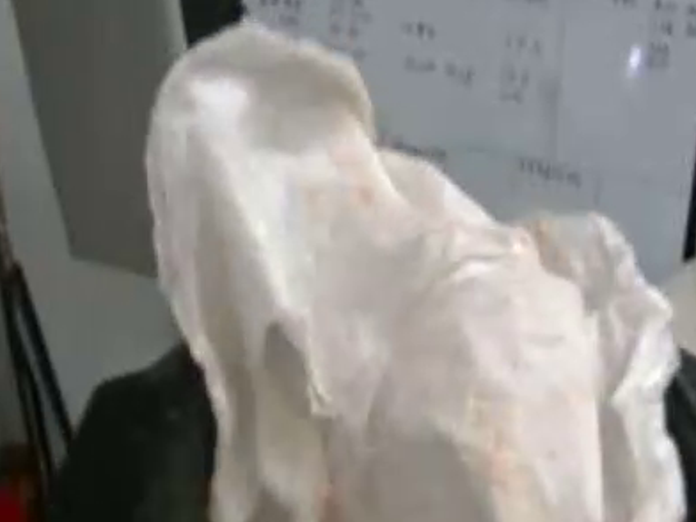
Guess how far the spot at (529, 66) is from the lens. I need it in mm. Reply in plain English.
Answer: Seen from the camera, the spot at (529, 66) lies at a depth of 2830 mm.
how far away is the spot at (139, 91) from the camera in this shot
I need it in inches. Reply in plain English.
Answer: From the viewpoint of this photo, the spot at (139, 91) is 61 in away.
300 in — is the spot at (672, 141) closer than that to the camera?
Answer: Yes
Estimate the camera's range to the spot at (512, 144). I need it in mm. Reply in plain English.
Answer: From the lens, the spot at (512, 144) is about 2849 mm away.
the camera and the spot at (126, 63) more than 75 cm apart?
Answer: Yes
